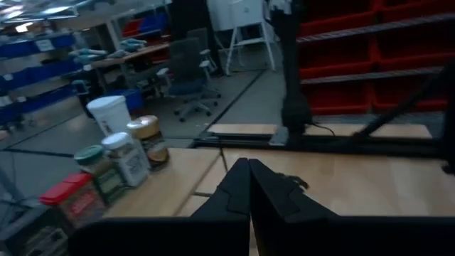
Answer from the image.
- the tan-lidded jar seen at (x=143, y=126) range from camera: 46.0 cm
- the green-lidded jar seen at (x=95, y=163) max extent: 10.9 cm
